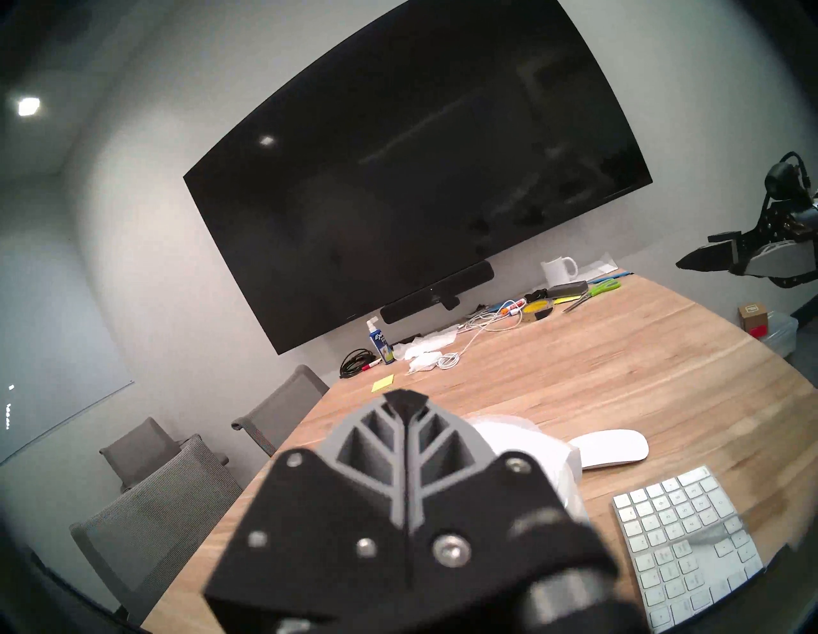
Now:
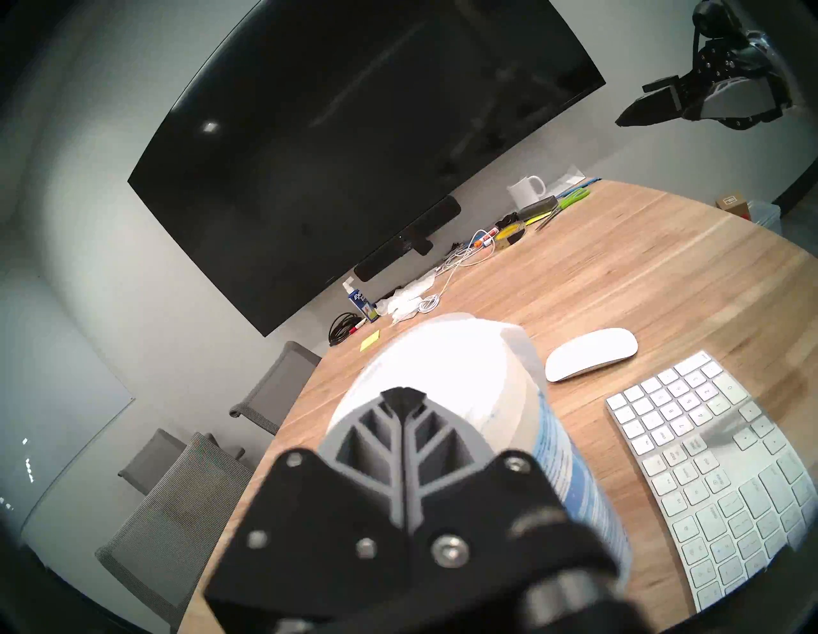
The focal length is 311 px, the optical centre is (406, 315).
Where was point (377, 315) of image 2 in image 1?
[393, 358]
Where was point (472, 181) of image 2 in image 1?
[510, 251]
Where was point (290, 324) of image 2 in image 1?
[305, 348]
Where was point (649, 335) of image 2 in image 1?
[661, 441]
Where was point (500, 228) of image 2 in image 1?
[529, 301]
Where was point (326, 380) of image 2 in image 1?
[332, 413]
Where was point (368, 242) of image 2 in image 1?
[399, 287]
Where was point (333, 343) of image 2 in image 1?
[343, 375]
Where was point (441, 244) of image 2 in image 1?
[467, 303]
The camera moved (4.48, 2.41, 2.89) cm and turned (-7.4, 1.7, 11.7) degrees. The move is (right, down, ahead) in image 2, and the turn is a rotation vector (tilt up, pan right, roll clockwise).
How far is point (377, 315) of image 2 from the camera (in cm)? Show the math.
In image 1: (393, 358)
Lens distortion: small
With the camera's turn undone = (393, 358) rotated by (7.4, -1.7, -11.7) degrees = (389, 321)
Parallax in x = 389 - 377 = 12 px
Pixels from centre = 389 - 406 = -17 px
Depth = (focal length * move right - pixels from centre * move ahead) / parallax = (311 * 4.48 - (-17) * 2.89) / 12 = (1393.28 - (-49.13)) / 12 = 1442.41 / 12 = 120.2 cm
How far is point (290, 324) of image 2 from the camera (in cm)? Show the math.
In image 1: (305, 348)
Lens distortion: small
With the camera's turn undone = (305, 348) rotated by (7.4, -1.7, -11.7) degrees = (301, 329)
Parallax in x = 301 - 290 = 11 px
Pixels from centre = 301 - 406 = -105 px
Depth = (focal length * move right - pixels from centre * move ahead) / parallax = (311 * 4.48 - (-105) * 2.89) / 11 = (1393.28 - (-303.45)) / 11 = 1696.73 / 11 = 154.2 cm
